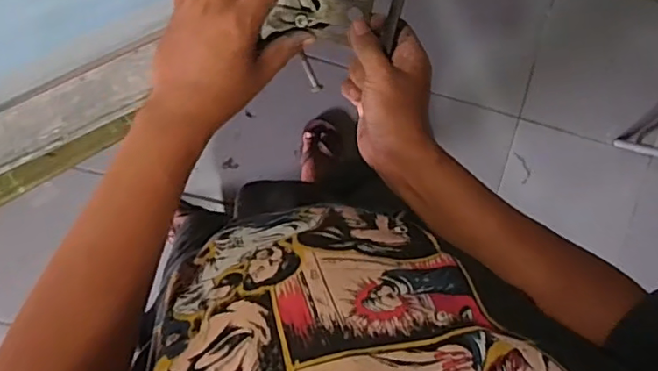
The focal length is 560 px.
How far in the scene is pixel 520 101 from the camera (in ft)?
4.706

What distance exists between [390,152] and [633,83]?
131.6 cm

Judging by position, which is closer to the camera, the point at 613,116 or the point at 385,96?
the point at 385,96

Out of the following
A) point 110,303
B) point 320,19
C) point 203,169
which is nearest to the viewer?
point 110,303

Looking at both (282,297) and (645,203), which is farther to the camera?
(645,203)

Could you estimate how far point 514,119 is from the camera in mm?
1385

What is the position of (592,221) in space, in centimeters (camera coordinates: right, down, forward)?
(74.7, 10.2, 153.7)

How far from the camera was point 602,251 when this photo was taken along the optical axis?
1.574 metres

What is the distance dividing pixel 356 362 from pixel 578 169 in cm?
132.7

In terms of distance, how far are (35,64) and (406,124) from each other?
0.984 feet

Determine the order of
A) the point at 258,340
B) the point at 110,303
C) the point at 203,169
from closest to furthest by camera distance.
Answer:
the point at 258,340 < the point at 110,303 < the point at 203,169

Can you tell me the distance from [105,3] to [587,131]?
1.387m

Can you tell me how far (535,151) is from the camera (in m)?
1.429

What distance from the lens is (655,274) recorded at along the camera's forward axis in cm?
156.2

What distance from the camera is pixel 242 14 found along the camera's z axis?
0.398 meters

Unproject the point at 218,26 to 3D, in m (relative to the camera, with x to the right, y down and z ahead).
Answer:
(-0.076, -0.112, 0.400)

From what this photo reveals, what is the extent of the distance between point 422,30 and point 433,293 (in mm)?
1135

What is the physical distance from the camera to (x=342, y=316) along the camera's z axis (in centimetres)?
32.9

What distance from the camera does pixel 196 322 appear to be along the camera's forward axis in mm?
381

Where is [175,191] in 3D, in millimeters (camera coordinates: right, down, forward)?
(-103, 3, 399)

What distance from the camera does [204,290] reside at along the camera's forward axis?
405mm

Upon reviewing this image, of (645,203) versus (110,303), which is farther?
(645,203)

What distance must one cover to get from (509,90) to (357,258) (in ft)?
3.877
